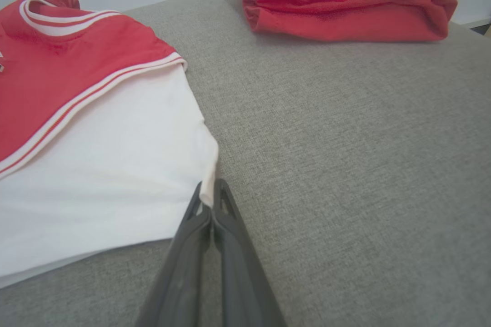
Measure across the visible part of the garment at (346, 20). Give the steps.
True size ~ 13.9 cm
Endpoints: (248, 20), (448, 20)
Size in the image = 448 - 248 = 200 px
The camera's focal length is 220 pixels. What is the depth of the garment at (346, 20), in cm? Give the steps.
Distance = focal length * true size / size in the image = 220 * 13.9 / 200 = 15.3 cm
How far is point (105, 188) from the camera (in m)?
0.111
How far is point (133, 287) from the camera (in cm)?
8.6
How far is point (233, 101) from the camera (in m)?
0.131
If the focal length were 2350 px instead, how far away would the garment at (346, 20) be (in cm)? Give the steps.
Distance = focal length * true size / size in the image = 2350 * 13.9 / 200 = 163.3 cm
